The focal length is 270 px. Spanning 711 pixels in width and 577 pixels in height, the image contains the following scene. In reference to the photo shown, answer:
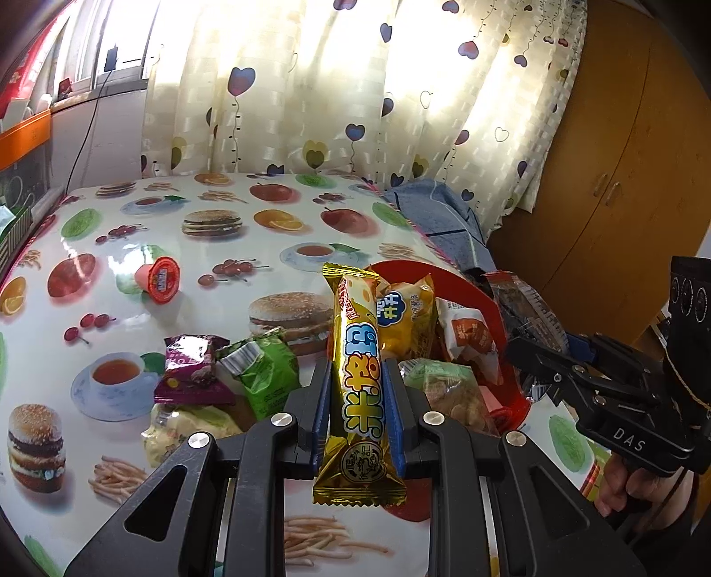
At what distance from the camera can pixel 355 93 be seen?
499 millimetres

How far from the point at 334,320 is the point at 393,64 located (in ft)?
2.290

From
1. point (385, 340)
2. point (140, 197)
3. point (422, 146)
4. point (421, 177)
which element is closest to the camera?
point (385, 340)

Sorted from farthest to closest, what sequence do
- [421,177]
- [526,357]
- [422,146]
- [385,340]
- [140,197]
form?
[421,177], [422,146], [140,197], [385,340], [526,357]

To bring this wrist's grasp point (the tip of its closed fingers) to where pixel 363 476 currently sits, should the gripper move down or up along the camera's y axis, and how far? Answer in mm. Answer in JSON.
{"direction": "down", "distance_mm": 31}

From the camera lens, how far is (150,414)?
0.156m

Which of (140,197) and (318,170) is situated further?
(318,170)

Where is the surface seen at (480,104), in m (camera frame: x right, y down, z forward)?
(0.396, -0.604, 0.627)

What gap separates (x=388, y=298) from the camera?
0.243 meters

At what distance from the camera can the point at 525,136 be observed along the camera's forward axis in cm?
65.8

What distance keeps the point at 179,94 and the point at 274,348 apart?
520 millimetres

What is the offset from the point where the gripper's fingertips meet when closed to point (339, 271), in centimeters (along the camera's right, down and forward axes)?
(-0.8, -5.0, 2.8)

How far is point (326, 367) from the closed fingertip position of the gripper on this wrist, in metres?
0.022

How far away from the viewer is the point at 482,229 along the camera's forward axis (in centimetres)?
93.0

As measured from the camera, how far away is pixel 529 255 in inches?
34.48

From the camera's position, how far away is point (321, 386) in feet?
0.324

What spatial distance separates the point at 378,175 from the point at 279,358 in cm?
67.5

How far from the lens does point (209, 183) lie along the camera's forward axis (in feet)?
1.469

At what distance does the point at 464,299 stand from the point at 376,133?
1.595ft

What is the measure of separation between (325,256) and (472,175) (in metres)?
0.721

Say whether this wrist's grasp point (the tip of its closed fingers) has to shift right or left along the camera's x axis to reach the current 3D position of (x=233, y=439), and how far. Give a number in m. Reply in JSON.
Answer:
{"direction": "left", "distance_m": 0.037}

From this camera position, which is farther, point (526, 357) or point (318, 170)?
point (318, 170)

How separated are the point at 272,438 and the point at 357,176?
68.0 centimetres

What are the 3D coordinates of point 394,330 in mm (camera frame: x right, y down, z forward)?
(35, 28, 233)

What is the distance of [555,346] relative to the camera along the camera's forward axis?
0.142m

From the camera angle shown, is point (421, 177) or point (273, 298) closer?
point (273, 298)

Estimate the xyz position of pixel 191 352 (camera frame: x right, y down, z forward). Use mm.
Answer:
(-121, 41, 176)
